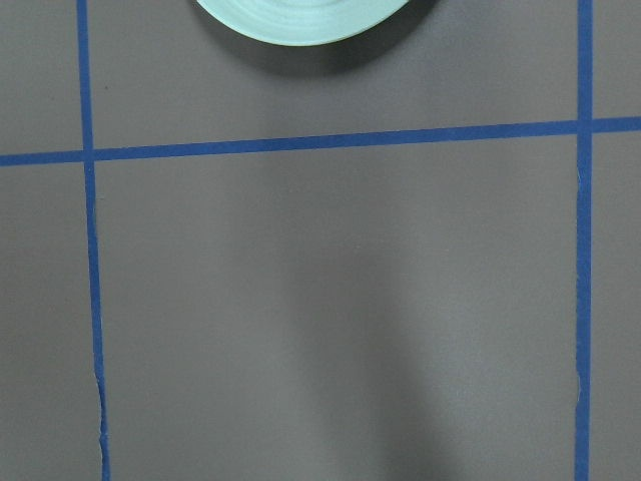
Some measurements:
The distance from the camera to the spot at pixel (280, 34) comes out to 35 centimetres.
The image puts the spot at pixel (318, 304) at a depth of 38 centimetres.
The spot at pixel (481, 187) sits 36 centimetres from the camera.
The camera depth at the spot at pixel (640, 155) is 34 centimetres.
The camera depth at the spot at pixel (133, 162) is 40 centimetres.
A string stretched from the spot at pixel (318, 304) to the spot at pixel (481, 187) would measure 16 centimetres.
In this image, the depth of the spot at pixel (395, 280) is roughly 37 centimetres.
